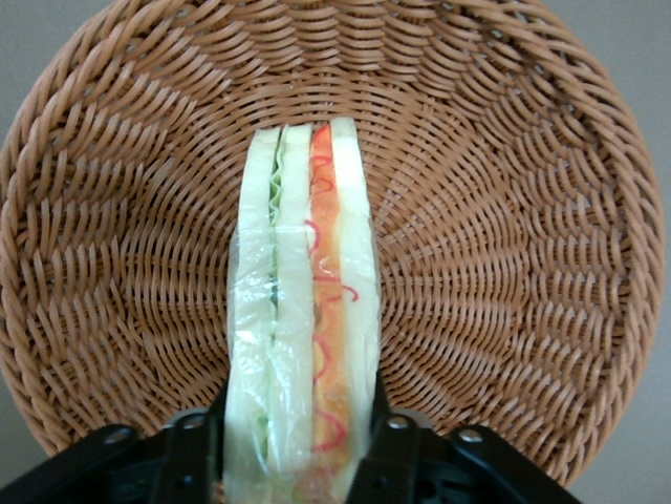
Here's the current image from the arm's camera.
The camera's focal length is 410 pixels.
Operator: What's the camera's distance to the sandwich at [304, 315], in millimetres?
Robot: 132 millimeters.
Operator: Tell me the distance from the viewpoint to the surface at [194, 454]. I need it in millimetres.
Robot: 99 millimeters.
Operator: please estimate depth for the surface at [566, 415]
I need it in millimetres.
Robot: 201 millimeters.
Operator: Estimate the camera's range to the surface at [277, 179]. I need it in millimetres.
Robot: 155 millimeters.
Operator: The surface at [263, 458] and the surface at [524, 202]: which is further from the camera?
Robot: The surface at [524, 202].
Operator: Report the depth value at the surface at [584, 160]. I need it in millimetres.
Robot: 178 millimeters.
